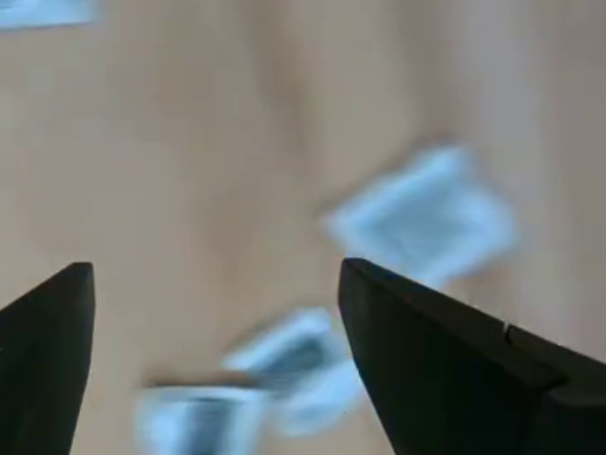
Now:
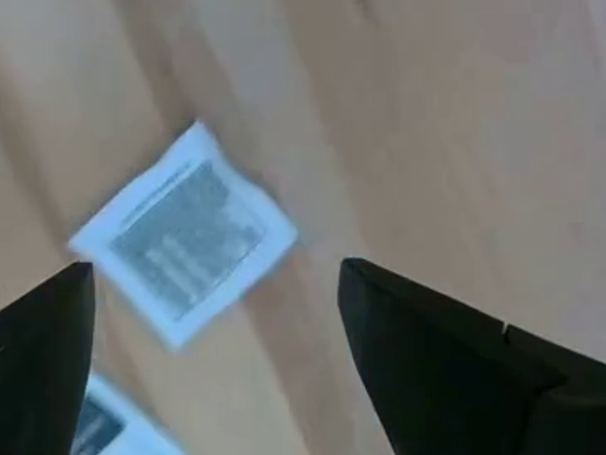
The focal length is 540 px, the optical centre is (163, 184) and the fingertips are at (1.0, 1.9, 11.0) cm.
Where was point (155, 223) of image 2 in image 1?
[392, 213]
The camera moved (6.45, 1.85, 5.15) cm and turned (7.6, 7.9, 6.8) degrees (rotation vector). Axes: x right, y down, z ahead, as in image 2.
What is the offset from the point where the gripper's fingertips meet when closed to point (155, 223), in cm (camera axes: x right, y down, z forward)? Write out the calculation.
In image 1: (392, 213)
Lens distortion: small
Corrected for the turn = (392, 213) rotated by (-7.6, -7.9, -6.8) degrees = (317, 260)
Disparity in x = 317 - 155 = 162 px
Pixels from centre = 317 - 163 = 154 px
Depth = (focal length * move right - pixels from centre * move ahead) / disparity = (540 * 6.45 - 154 * 5.15) / 162 = (3483 - 793.1) / 162 = 2689.9 / 162 = 16.6 cm
Right of the camera = (x - centre x) * depth / focal length = (155 - 163) * 16.6 / 540 = -0.2 cm
Down from the camera = (y - centre y) * depth / focal length = (223 - 184) * 16.6 / 540 = 1.2 cm
From the fingertips = (right, down, depth) - fingertips = (-0.2, 1.2, 16.6) - (1.0, 1.9, 11.0) = (-1.2, -0.7, 5.6) cm
Between the fingers? no
